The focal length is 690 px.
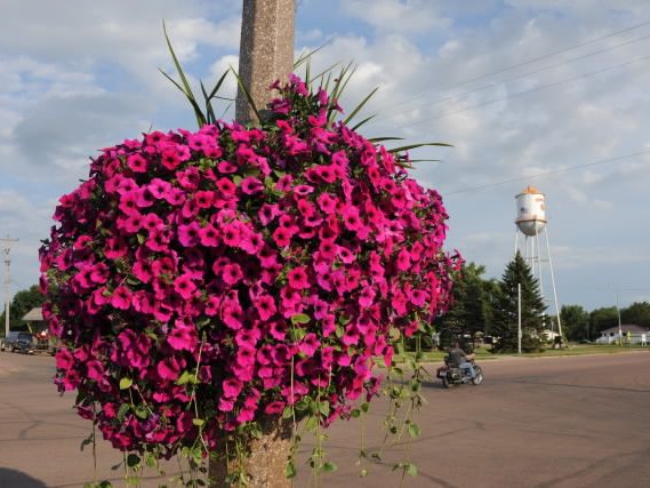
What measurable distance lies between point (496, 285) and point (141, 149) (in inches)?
2700

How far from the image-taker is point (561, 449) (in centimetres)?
946

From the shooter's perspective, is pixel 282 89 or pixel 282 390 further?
pixel 282 89

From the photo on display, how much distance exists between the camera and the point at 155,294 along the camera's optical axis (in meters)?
2.62

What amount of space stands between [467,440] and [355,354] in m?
7.96

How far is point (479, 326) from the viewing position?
67.4m

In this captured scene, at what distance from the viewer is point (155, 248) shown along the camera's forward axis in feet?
8.58

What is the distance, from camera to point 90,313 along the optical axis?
9.02 feet

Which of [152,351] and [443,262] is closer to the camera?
[152,351]

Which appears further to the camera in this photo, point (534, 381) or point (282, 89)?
point (534, 381)

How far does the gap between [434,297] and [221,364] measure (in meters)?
1.09

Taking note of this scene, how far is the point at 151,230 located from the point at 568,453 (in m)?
8.13

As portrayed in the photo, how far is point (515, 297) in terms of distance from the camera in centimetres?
6023

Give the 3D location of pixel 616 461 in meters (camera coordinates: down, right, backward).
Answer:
(2.74, 3.67, -8.61)

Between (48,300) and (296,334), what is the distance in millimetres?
1113

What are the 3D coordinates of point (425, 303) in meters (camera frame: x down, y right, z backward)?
(0.28, 0.48, -3.27)

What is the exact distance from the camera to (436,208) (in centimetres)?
335

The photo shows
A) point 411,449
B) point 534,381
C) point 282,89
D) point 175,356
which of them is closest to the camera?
point 175,356

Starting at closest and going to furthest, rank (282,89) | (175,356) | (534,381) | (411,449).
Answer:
(175,356), (282,89), (411,449), (534,381)

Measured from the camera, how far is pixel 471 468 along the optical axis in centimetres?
809

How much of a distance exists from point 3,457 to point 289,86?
7.37 metres

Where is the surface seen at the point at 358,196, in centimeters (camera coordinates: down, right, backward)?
(-20, 14, -290)

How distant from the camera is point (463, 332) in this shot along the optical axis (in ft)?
229
